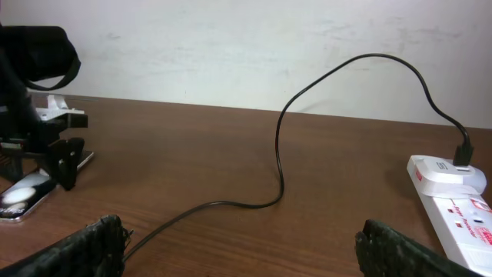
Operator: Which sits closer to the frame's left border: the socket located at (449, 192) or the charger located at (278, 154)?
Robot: the charger
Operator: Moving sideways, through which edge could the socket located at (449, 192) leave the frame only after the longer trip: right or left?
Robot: left
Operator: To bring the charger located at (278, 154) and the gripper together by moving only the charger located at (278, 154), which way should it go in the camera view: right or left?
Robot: left
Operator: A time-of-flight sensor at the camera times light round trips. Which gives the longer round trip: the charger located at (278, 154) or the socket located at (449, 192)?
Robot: the charger
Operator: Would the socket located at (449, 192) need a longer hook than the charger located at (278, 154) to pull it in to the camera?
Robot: no
